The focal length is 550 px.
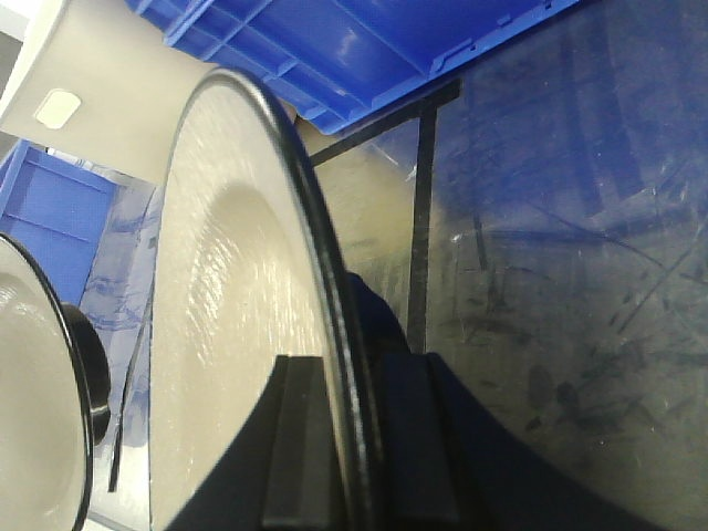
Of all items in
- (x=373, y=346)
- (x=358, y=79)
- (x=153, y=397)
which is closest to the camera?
(x=373, y=346)

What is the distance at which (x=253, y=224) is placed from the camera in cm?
18.2

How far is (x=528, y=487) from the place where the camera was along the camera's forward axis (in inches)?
2.77

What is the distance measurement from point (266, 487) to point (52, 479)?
348 millimetres

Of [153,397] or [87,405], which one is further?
[87,405]

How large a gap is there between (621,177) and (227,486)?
0.269 m

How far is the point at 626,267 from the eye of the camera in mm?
264

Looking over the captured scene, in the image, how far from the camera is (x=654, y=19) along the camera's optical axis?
301 millimetres

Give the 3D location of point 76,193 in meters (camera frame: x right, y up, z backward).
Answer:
(-0.477, 0.098, -0.950)

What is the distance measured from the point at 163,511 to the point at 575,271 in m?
0.224

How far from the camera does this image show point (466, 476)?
7.5 centimetres

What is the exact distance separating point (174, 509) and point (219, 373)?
59mm

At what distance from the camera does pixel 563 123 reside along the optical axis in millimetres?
321

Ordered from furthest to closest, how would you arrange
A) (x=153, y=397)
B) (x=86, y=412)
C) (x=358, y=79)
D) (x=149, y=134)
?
(x=149, y=134) → (x=358, y=79) → (x=86, y=412) → (x=153, y=397)

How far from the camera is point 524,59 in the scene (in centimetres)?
36.2

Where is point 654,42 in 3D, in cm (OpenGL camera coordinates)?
(16.3, 11.2, -29.6)

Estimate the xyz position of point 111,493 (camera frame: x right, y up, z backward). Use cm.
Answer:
(-26.3, -26.6, -59.8)

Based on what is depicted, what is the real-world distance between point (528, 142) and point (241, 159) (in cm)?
23.0

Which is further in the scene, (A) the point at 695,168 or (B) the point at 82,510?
(B) the point at 82,510

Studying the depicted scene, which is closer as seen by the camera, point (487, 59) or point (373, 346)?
point (373, 346)

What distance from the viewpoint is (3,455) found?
38.6 cm

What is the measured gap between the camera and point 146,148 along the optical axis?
1.996ft

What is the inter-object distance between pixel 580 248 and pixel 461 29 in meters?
0.184
